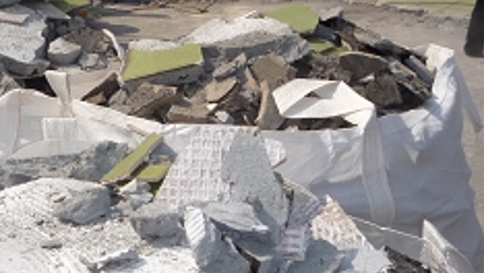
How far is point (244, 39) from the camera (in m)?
3.08
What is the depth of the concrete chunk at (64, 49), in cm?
328.0
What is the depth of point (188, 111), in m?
2.57
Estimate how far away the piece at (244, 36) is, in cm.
315.0
